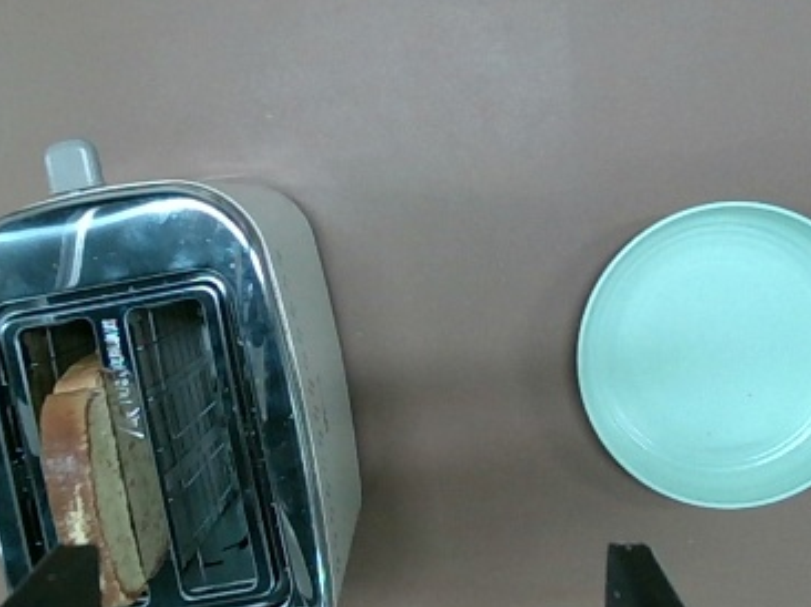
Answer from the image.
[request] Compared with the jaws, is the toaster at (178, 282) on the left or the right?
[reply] Aligning the TCP with the toaster requires a shift to the left.
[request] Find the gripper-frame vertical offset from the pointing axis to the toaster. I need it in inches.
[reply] Looking through the wrist camera, the vertical separation between the gripper's forward line and the toaster is 0.9in up.
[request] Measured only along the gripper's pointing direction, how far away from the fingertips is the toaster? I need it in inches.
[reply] The remaining forward travel before the fingers are even with the toaster is 9.0in.
